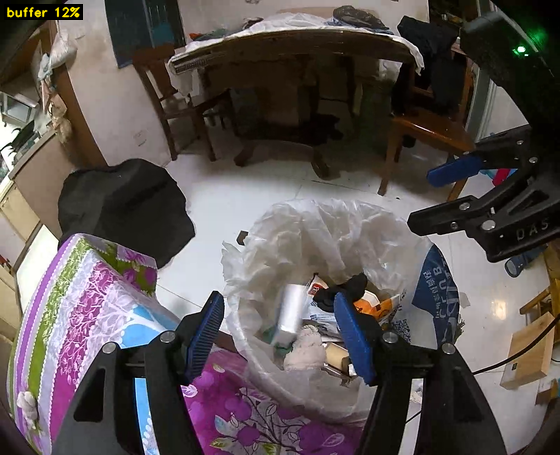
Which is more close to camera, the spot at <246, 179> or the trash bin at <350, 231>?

The trash bin at <350, 231>

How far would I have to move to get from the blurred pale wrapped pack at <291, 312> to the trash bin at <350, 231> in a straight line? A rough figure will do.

133 millimeters

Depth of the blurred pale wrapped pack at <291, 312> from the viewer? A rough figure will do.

276 millimeters

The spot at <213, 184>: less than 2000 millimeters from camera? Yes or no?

Yes

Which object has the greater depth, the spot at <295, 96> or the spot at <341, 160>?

The spot at <341, 160>

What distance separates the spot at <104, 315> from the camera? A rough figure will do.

176 millimeters

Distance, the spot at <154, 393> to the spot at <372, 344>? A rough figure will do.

78 millimeters

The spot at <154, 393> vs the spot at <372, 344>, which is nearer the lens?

The spot at <154, 393>

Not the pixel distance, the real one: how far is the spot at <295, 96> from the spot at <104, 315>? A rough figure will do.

1156 millimeters

